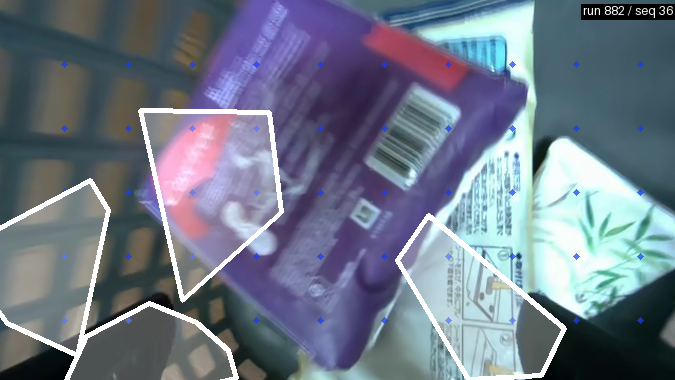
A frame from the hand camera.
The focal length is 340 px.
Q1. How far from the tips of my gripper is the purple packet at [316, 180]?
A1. That's about 5.5cm.

